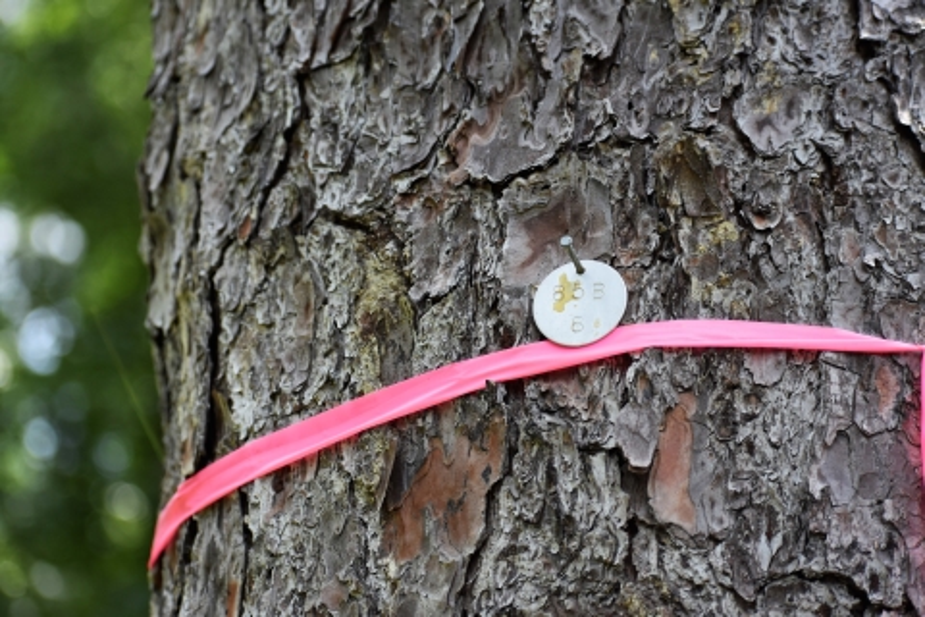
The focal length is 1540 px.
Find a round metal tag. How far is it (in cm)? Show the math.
Position in the image: (579, 303)
Edge pixels: (536, 324), (623, 282)
Span in pixels = sqrt((623 - 536)**2 + (324 - 282)**2) = 97 px
True span ~ 3.2 cm
Distance from the camera = focal length * true span / span in pixels = 1540 * 3.2 / 97 = 50.8 cm
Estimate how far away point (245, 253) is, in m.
0.59
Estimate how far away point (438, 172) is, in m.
0.55
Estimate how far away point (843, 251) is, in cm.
50.1
